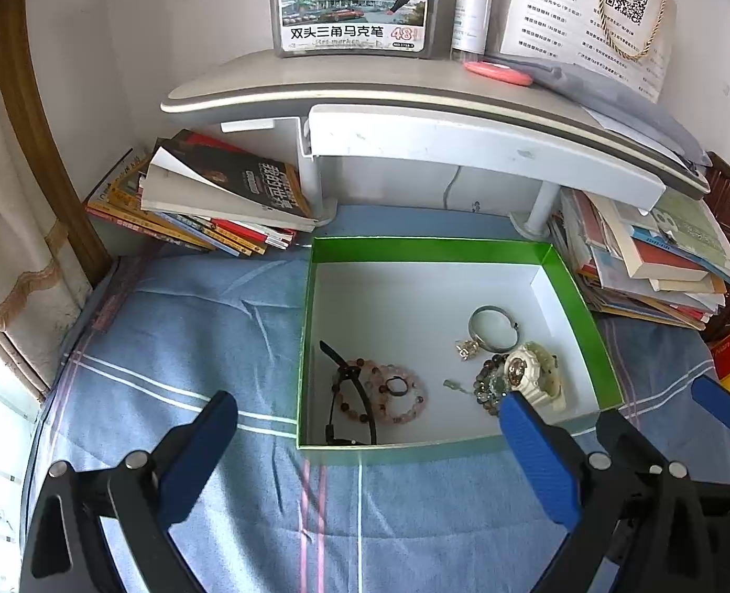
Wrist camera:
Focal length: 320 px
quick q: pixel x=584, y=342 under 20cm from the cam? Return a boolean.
false

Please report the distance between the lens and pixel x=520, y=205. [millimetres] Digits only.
496

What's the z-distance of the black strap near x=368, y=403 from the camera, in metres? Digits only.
0.269

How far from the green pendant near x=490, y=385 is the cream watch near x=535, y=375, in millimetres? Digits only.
45

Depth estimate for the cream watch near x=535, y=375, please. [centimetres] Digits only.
25.4

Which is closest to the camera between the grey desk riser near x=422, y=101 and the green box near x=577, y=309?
grey desk riser

